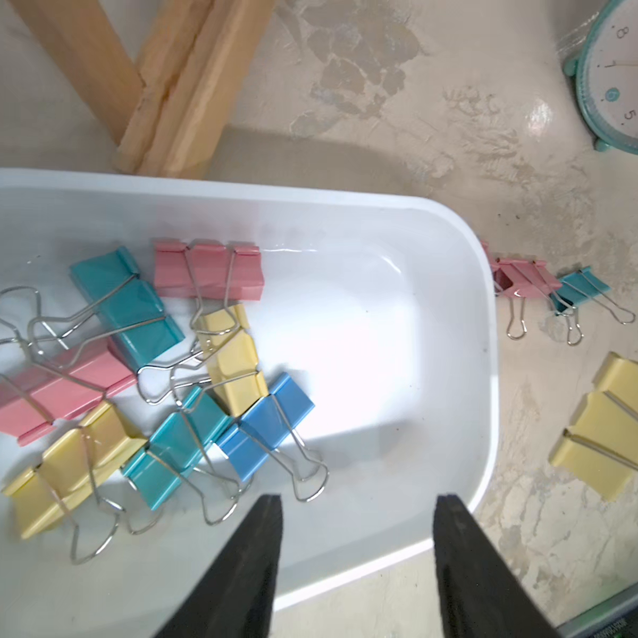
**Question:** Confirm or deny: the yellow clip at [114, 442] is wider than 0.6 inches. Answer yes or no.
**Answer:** yes

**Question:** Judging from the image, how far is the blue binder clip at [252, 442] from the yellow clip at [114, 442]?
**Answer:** Roughly 2.4 inches.

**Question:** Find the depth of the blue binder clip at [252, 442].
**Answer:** Roughly 7.4 inches from the viewpoint.

